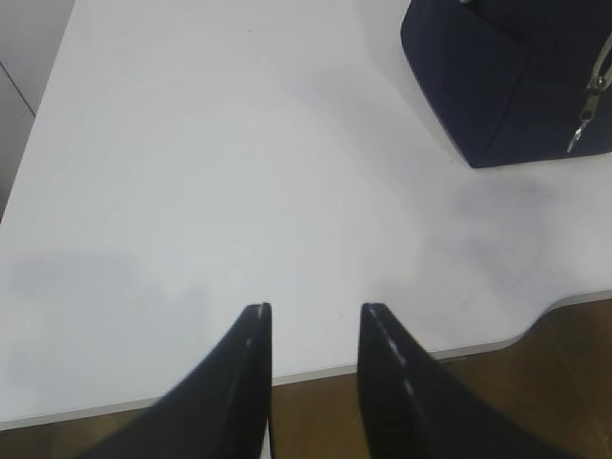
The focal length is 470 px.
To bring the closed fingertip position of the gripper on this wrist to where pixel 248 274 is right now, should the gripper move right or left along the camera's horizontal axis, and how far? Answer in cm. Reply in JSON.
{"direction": "left", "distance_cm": 5.1}

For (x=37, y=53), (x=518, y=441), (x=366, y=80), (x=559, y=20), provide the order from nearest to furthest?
(x=518, y=441) < (x=559, y=20) < (x=366, y=80) < (x=37, y=53)

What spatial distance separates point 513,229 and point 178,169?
0.313 meters

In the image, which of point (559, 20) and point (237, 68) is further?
point (237, 68)

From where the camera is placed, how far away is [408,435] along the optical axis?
71 mm

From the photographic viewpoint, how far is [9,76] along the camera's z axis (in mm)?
714

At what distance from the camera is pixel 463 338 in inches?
13.64

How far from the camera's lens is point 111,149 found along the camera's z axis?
1.602 feet

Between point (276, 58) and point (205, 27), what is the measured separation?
0.124 m

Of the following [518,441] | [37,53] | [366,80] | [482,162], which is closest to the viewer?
[518,441]

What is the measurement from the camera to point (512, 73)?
0.357 m

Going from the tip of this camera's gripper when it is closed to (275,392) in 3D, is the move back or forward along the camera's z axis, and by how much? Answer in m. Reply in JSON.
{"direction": "forward", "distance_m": 0.217}

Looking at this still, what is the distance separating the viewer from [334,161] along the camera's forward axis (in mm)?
458

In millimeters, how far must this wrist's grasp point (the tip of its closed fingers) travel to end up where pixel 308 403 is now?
235

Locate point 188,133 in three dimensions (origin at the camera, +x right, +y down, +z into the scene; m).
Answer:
(-0.124, -0.085, 0.497)

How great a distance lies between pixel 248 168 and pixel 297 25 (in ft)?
0.816

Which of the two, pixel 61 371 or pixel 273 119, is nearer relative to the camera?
pixel 61 371

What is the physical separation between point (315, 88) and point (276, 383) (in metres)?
0.324

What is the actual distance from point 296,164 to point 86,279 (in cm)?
21.2

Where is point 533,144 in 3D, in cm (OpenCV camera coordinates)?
(19.7, -6.0, 41.1)

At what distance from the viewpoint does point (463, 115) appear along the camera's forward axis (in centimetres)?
43.2

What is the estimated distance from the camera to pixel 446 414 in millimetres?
71

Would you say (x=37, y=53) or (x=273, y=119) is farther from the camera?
(x=37, y=53)

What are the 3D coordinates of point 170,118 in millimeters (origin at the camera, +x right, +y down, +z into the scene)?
(-147, -104, 514)

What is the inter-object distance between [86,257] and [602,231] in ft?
1.423

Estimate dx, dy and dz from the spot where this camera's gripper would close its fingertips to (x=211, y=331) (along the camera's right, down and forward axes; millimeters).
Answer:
(-75, 55, 241)

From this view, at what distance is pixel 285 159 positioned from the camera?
0.465m
